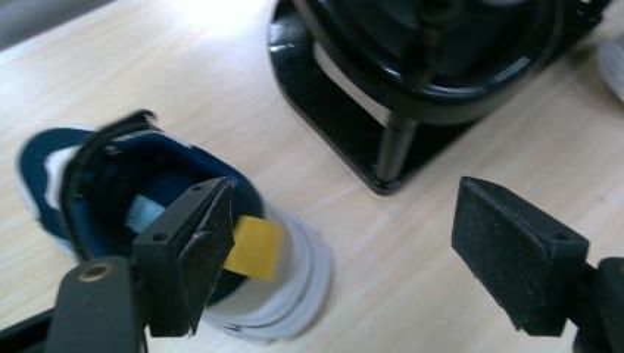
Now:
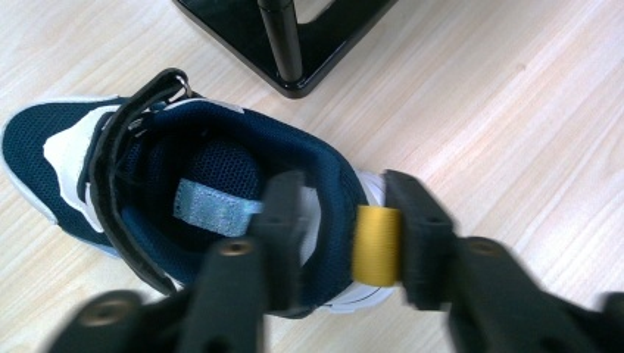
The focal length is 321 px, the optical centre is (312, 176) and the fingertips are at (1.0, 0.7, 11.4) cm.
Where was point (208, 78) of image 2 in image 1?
[305, 165]
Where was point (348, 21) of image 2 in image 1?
[438, 136]
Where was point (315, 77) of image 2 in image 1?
[404, 180]
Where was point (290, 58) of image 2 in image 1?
[392, 163]
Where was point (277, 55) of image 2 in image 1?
[383, 159]
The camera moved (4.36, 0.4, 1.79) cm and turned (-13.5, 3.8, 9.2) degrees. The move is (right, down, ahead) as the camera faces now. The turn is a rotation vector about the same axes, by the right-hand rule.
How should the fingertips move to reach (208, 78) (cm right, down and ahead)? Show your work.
In image 1: (305, 165)
Lens distortion: small
Corrected for the turn = (305, 165) rotated by (13.5, -3.8, -9.2) degrees = (275, 90)
Shift in x = 275 − 208 = 67 px
Pixels from centre = 275 − 312 = -37 px
Depth = (focal length × move right − pixels from centre × move ahead) ÷ shift = (321 × 4.36 − (-37) × 1.79) ÷ 67 = (1399.56 − (-66.23)) ÷ 67 = 1465.79 ÷ 67 = 21.9 cm
Right of the camera = (x − centre x) × depth ÷ focal length = (208 − 312) × 21.9 ÷ 321 = -7.1 cm
Down from the camera = (y − centre y) × depth ÷ focal length = (78 − 176) × 21.9 ÷ 321 = -6.7 cm
From the fingertips = (right, down, depth) − fingertips = (-7.1, -6.7, 21.9) − (1.0, 0.7, 11.4) = (-8.1, -7.4, 10.5) cm
Between the fingers? no
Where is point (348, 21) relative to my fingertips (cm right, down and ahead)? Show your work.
In image 1: (438, 136)
Lens distortion: small
Corrected for the turn = (438, 136) rotated by (13.5, -3.8, -9.2) degrees = (407, 38)
Shift in x = 407 − 348 = 59 px
Pixels from centre = 407 − 312 = 95 px
Depth = (focal length × move right − pixels from centre × move ahead) ÷ shift = (321 × 4.36 − 95 × 1.79) ÷ 59 = (1399.56 − 170.05) ÷ 59 = 1229.51 ÷ 59 = 20.8 cm
Right of the camera ≈ 2.3 cm
Down from the camera ≈ -10.2 cm
From the fingertips = (right, down, depth) − fingertips = (2.3, -10.2, 20.8) − (1.0, 0.7, 11.4) = (1.3, -10.9, 9.4) cm
Between the fingers? no
